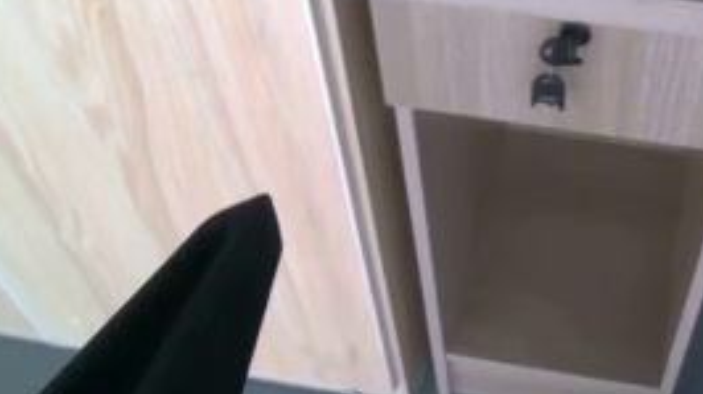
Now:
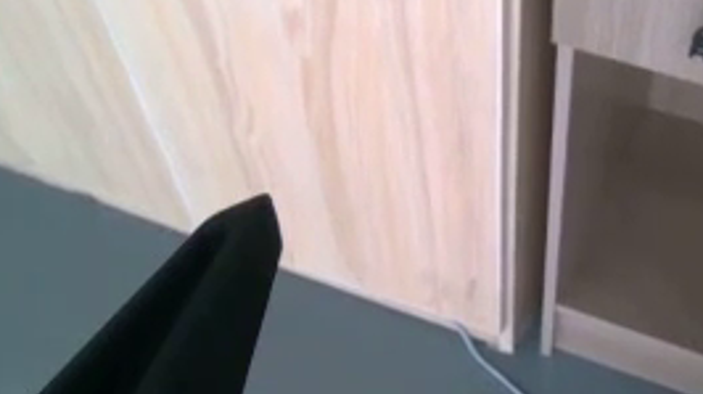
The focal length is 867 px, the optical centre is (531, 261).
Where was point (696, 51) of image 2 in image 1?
[538, 99]
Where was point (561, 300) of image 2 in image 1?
[450, 349]
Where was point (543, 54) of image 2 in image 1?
[380, 116]
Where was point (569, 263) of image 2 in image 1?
[451, 312]
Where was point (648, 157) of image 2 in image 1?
[517, 180]
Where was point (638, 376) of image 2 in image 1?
out of view
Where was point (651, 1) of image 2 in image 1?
[482, 53]
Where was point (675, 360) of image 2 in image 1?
[576, 389]
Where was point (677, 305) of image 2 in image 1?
[569, 332]
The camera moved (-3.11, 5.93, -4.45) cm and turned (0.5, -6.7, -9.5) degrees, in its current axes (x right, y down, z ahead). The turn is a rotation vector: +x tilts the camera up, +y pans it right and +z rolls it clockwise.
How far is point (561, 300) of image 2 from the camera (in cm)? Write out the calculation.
Match in image 1: (450, 349)
Lens distortion: small
With the camera's turn undone = (450, 349) rotated by (-0.5, 6.7, 9.5) degrees = (537, 350)
Parallax in y = 350 - 300 = 50 px
Pixels from centre = 350 - 261 = 89 px
Depth = (focal length * move down - pixels from centre * move ahead) / parallax = (867 * 5.93 - 89 * (-4.45)) / 50 = (5141.31 - (-396.05)) / 50 = 5537.36 / 50 = 110.7 cm
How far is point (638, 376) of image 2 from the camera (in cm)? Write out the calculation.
Match in image 1: out of view, so can't triangulate
Estimated depth: about 118.8 cm
